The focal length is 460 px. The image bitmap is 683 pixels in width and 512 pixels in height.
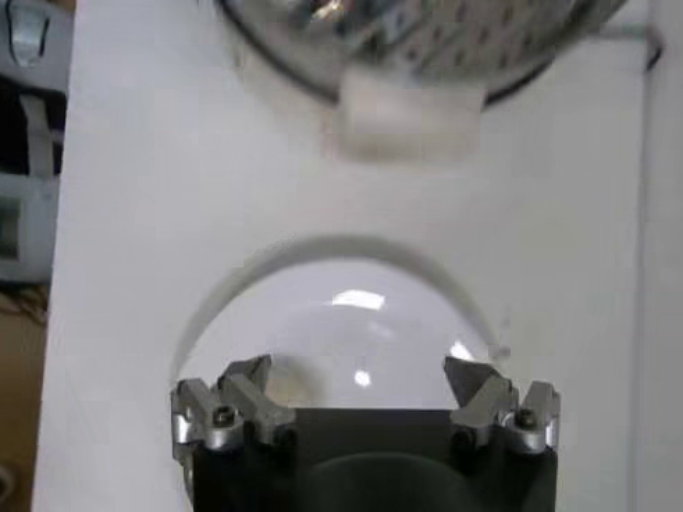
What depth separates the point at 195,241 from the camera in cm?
43.2

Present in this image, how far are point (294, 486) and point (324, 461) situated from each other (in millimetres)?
14

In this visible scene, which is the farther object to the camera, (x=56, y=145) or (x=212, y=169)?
(x=56, y=145)

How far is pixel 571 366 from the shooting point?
48.1 centimetres

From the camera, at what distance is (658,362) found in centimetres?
48.0

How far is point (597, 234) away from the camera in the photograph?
0.487m

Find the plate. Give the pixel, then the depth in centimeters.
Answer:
[305, 301], 42.9 centimeters

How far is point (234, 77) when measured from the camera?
44.1cm

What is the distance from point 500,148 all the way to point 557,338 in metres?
0.209

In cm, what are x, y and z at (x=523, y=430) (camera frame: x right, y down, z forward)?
(5.9, 5.7, 14.8)

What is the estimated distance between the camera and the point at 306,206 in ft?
1.466

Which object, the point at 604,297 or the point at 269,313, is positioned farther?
the point at 604,297

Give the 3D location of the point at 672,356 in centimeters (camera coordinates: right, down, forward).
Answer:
(33.8, 10.3, 46.4)

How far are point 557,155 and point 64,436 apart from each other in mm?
559

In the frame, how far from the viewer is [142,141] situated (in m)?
0.429

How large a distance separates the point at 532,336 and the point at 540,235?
10.5 centimetres

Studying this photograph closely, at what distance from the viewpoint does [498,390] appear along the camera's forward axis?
6.82 inches
